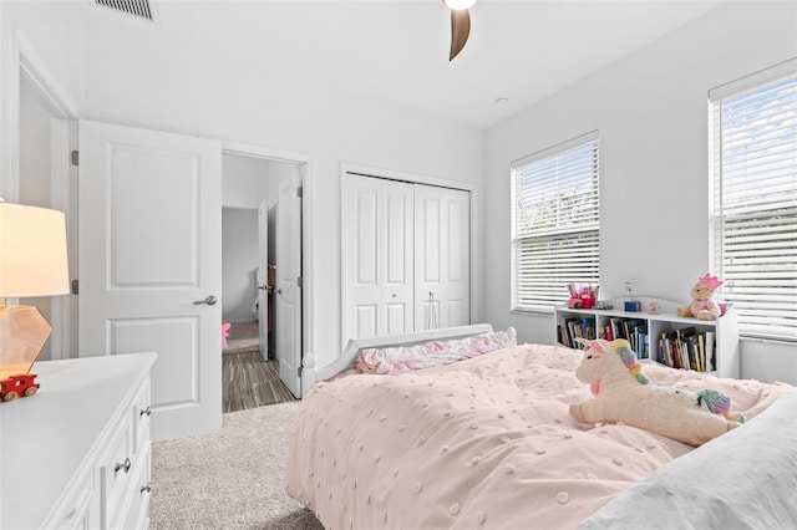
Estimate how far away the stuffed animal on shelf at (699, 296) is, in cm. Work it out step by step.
Edges: (678, 307), (727, 307)
Real span ≈ 29.8 cm
Apparent span = 727 - 678 = 49 px
Focal length ≈ 380 px
Distance = focal length · real span / apparent span = 380 · 29.8 / 49 = 231.1 cm
